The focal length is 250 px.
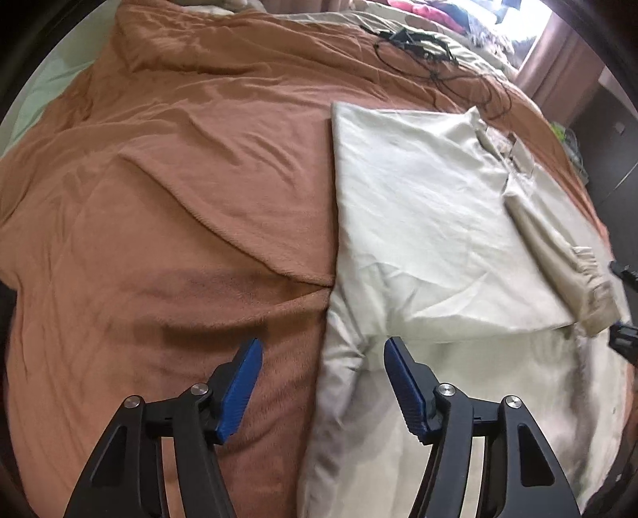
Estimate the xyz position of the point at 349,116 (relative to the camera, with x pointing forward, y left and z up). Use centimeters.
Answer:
(24.8, -3.6, 19.2)

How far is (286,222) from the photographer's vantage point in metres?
0.182

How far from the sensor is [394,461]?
11.0cm

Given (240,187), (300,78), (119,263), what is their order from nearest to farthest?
(119,263) < (240,187) < (300,78)

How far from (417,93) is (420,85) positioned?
1.34 inches

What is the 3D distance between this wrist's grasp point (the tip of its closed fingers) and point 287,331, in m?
0.024

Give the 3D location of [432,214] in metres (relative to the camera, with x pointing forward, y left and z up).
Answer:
(0.199, -0.101, 0.055)

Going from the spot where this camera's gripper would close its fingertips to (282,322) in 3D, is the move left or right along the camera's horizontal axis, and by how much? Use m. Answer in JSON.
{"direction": "left", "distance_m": 0.022}

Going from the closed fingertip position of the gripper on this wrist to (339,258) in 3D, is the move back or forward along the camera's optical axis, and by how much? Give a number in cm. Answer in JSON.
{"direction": "forward", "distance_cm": 2.8}

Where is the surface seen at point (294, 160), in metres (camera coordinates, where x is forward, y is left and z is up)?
(0.219, 0.024, 0.113)

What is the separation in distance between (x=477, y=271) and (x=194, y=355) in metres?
0.218

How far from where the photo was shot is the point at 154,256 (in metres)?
0.152

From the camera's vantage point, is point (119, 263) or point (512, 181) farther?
point (512, 181)

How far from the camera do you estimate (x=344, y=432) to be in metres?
0.117

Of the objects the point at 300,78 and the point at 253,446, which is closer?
the point at 253,446

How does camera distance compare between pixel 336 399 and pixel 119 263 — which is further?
pixel 119 263

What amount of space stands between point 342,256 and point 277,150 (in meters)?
0.143

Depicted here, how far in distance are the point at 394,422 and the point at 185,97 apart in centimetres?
45.8

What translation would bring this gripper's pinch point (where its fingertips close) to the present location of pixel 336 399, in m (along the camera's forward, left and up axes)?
(-0.008, -0.010, -0.032)

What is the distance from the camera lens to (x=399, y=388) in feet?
0.301

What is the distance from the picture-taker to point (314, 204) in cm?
19.6

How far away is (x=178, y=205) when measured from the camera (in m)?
0.174

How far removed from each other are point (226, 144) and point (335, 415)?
0.844 feet

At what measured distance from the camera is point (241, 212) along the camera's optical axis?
0.590ft

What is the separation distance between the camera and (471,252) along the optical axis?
185 millimetres

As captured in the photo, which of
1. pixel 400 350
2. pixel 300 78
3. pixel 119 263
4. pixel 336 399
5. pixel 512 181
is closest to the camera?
pixel 400 350

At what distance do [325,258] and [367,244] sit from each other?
1.22 inches
